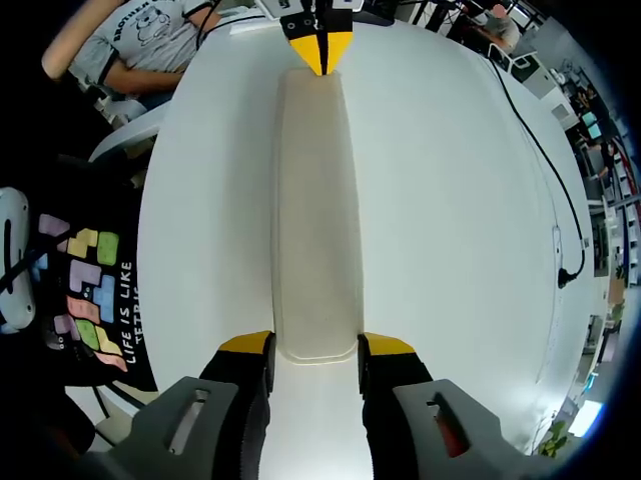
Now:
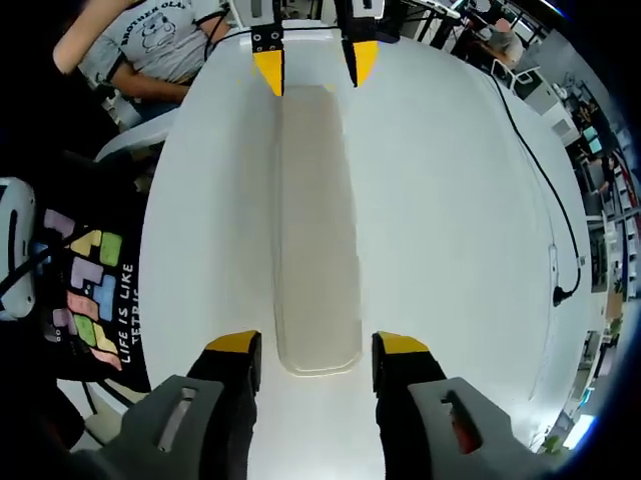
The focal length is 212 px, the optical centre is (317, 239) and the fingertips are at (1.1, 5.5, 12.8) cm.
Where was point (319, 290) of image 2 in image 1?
[321, 281]
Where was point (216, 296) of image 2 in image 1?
[217, 293]
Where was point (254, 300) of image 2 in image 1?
[255, 296]
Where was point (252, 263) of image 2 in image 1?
[252, 256]
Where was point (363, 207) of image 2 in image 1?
[364, 193]
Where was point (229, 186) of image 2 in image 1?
[227, 176]
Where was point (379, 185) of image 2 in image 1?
[380, 170]
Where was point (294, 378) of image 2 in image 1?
[293, 366]
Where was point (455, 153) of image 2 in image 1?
[455, 137]
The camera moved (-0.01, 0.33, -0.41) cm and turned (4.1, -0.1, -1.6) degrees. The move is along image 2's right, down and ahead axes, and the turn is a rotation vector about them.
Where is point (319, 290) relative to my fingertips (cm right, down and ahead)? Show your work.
Same point in image 1: (321, 281)
Lens distortion: small
Corrected for the turn = (321, 281) rotated by (-4.1, 0.1, 1.6) degrees = (320, 297)
Shift in y = 297 - 290 = 7 px, too small to triangulate
Estimated depth ≈ 11.9 cm
Right of the camera = (x - centre x) * depth / focal length = (319 - 317) * 11.9 / 212 = 0.1 cm
Down from the camera = (y - centre y) * depth / focal length = (290 - 239) * 11.9 / 212 = 2.9 cm
From the fingertips = (right, down, depth) - fingertips = (0.1, 2.9, 11.9) - (1.1, 5.5, 12.8) = (-1.0, -2.6, -0.9) cm
Between the fingers? no
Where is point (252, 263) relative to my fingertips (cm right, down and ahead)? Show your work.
Same point in image 1: (252, 256)
Lens distortion: small
Corrected for the turn = (252, 256) rotated by (-4.1, 0.1, 1.6) degrees = (251, 270)
Shift in y = 270 - 263 = 7 px, too small to triangulate
Estimated depth ≈ 15.9 cm
Right of the camera ≈ -5.1 cm
Down from the camera ≈ 1.9 cm
From the fingertips = (right, down, depth) - fingertips = (-5.1, 1.9, 15.9) - (1.1, 5.5, 12.8) = (-6.2, -3.6, 3.1) cm
Between the fingers? no
